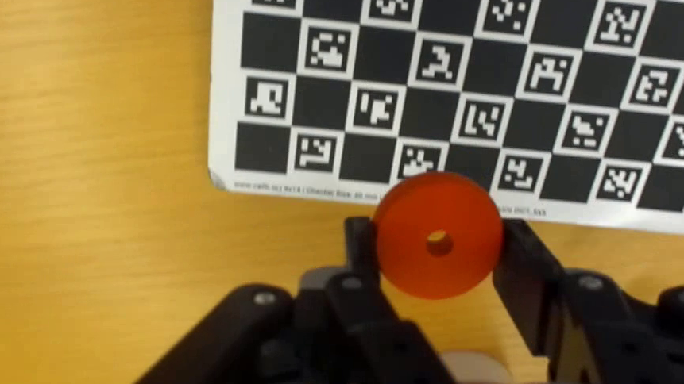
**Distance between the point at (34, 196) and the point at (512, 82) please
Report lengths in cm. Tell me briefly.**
It comes to 19.0 cm.

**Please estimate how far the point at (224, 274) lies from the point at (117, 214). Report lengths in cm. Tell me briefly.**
That's roughly 5.1 cm.

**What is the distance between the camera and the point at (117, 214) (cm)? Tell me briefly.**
Estimated at 23.6 cm.

